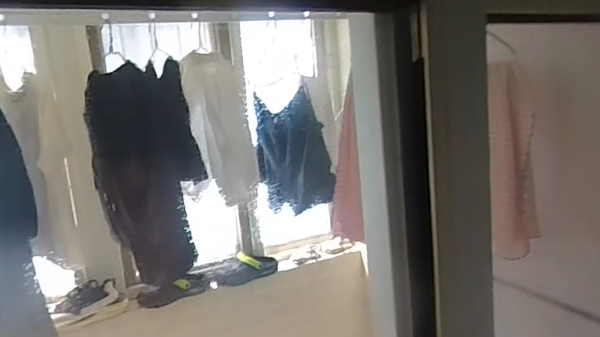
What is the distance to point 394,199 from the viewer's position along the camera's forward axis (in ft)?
1.28

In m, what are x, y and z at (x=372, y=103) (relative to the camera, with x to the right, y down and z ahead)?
(0.066, -0.059, 0.388)

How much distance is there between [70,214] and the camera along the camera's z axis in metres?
1.61

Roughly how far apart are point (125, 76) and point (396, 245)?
3.357ft

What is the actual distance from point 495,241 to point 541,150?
0.33 meters

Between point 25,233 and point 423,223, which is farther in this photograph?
point 25,233

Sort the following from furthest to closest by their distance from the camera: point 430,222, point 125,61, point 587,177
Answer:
point 125,61 → point 587,177 → point 430,222

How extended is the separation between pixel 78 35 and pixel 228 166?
783 mm

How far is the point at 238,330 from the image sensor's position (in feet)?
6.13

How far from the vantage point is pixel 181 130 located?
47.07 inches

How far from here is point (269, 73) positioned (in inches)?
58.68

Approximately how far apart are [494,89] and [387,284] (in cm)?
79.8

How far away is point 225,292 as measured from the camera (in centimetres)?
184.7

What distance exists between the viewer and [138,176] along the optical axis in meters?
1.21

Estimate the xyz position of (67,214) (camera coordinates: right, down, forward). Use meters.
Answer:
(-0.881, 0.174, 1.613)

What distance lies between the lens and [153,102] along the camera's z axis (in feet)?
3.90

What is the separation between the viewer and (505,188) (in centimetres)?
104.5

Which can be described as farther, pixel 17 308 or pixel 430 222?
pixel 17 308

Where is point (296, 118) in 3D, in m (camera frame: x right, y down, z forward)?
(-0.012, -0.159, 1.359)

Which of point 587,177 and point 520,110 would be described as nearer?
point 587,177

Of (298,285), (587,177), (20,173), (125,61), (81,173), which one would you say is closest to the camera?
(587,177)

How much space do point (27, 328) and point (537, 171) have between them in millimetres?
1330

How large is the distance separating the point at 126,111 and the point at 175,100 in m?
0.14
